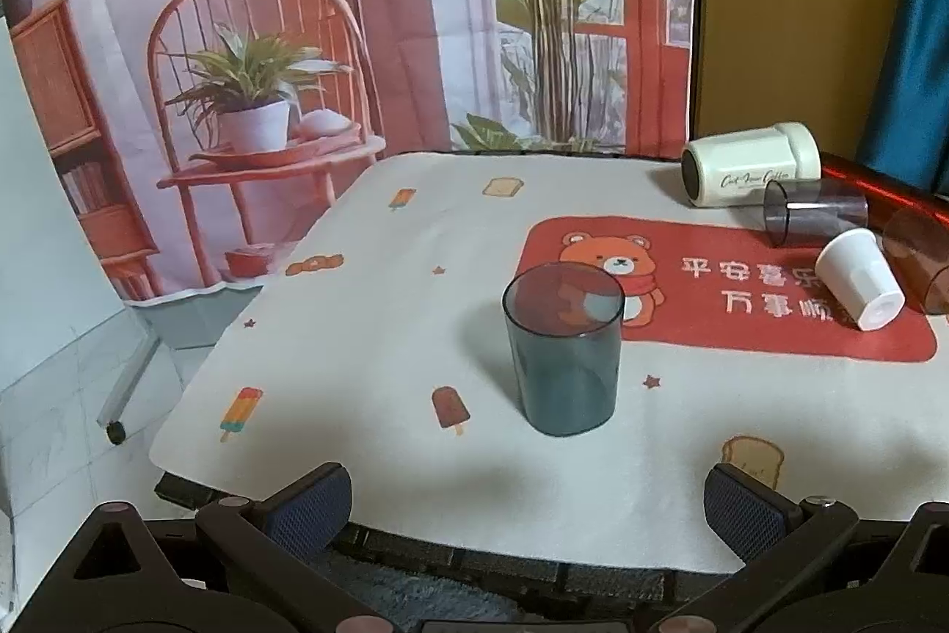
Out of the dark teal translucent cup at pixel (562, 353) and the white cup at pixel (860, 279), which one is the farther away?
That would be the white cup.
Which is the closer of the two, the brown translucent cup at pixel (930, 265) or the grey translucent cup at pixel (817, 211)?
The brown translucent cup is nearer the lens.
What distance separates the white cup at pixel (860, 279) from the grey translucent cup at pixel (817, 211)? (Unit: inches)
Around 4 inches, point to point.
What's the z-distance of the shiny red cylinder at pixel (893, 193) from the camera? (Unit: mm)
Estimated at 458 millimetres.
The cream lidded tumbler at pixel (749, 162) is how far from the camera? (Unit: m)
0.50 metres from the camera.
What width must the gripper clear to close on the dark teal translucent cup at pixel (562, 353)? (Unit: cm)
6 centimetres, roughly.
